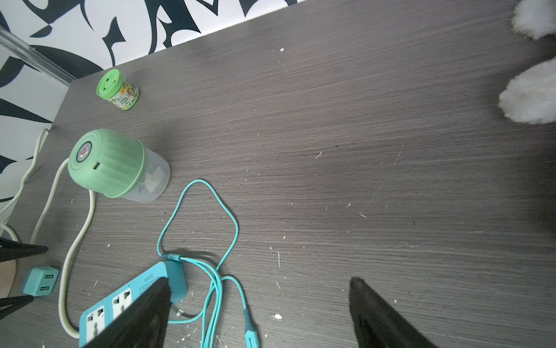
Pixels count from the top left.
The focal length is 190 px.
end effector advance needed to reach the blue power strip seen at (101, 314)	10 centimetres.
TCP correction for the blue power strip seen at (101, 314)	23 centimetres left; 19 centimetres down.
